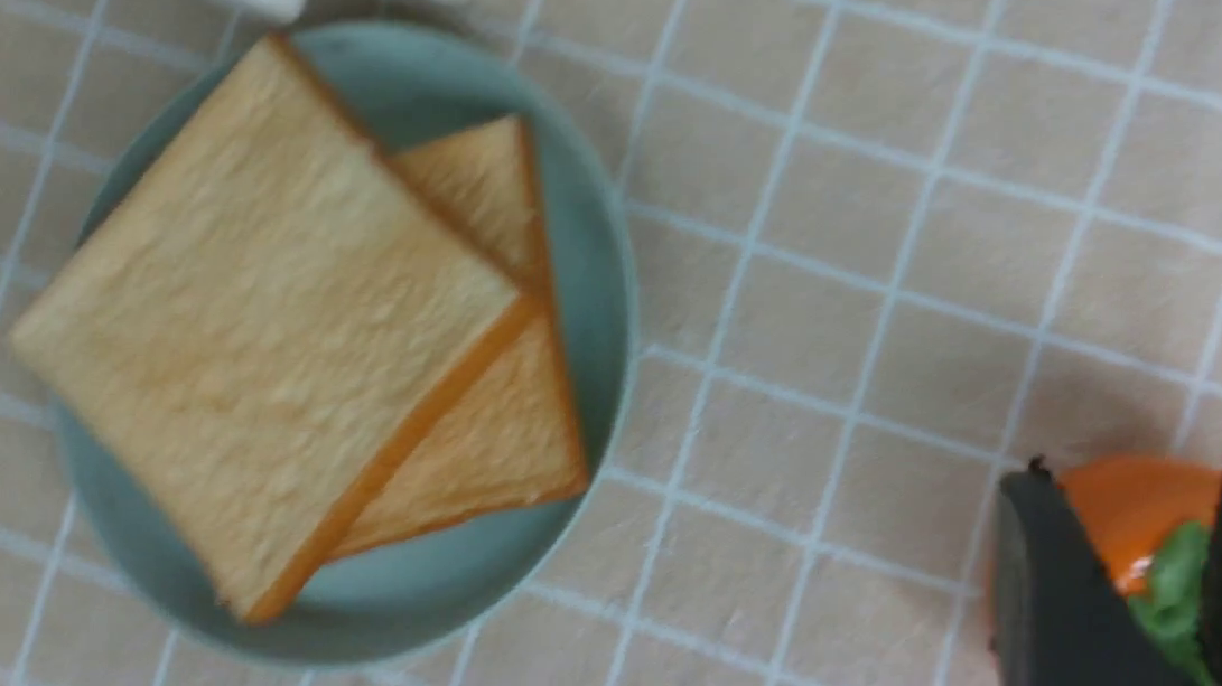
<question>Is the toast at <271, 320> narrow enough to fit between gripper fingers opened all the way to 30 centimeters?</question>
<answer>yes</answer>
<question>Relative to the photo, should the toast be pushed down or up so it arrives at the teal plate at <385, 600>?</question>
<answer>down</answer>
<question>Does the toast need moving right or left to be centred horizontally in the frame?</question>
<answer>right</answer>
